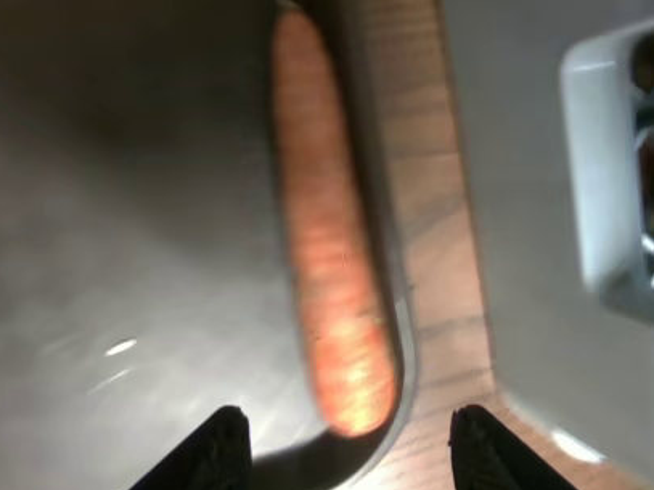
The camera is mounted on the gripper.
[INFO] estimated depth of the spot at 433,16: 17 cm
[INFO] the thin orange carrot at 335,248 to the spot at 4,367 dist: 11 cm
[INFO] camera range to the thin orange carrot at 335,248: 15 cm
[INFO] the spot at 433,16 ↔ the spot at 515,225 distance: 7 cm
